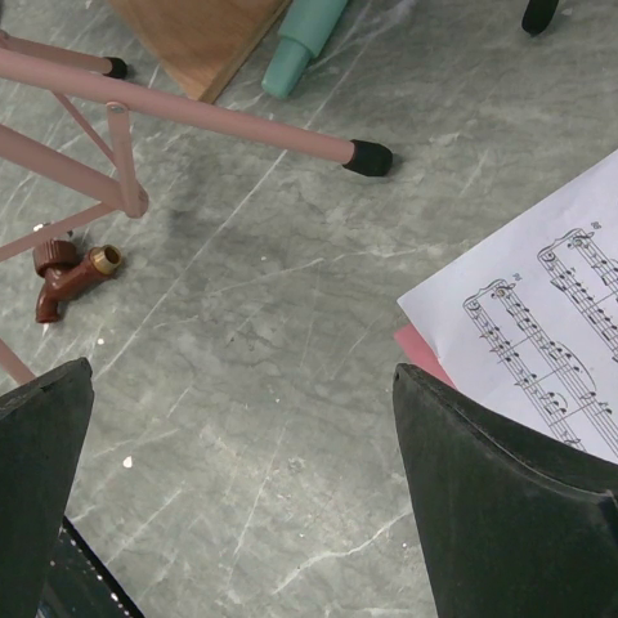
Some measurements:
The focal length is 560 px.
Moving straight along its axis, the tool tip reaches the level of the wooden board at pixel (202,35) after 0.38 m.
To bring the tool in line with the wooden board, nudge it left.
